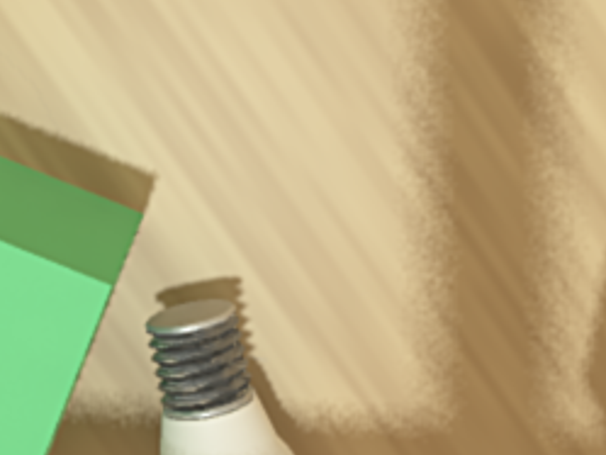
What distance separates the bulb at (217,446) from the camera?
18.9 centimetres
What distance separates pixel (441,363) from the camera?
20.8 centimetres
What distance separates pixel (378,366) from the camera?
20.8 centimetres
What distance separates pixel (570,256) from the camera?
20.5 centimetres
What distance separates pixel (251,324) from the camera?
20.6 centimetres
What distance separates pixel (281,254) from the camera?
20.4 centimetres
